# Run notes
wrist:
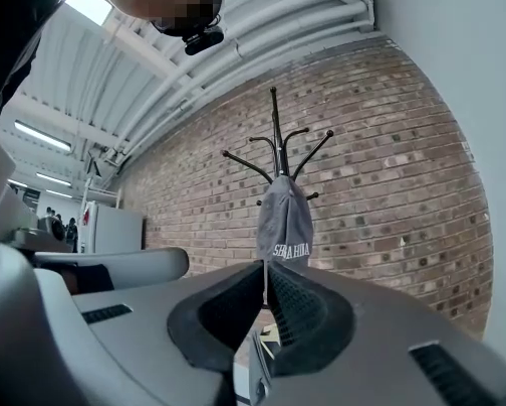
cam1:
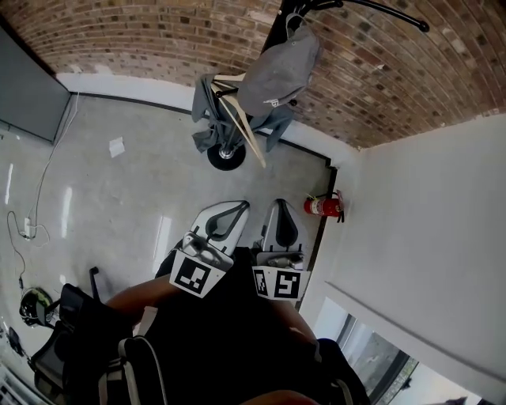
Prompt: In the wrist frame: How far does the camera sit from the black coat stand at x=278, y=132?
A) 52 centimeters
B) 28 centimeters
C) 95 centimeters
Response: A)

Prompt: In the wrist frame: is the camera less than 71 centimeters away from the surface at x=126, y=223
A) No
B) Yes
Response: A)

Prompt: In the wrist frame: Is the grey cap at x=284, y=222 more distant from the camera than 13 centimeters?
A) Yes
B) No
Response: A)

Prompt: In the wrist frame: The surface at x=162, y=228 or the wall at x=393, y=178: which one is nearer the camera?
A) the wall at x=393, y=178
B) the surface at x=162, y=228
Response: A)

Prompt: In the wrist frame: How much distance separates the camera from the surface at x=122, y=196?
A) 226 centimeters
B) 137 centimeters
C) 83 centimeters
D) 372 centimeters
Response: A)

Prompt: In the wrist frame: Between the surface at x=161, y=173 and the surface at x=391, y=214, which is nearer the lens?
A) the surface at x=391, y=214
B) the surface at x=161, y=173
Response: A)

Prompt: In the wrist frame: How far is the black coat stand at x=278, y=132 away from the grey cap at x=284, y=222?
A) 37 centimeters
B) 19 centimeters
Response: A)

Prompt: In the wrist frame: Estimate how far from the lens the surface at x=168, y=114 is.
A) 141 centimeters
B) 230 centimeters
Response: A)

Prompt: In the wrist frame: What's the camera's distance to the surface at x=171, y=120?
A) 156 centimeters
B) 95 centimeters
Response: A)

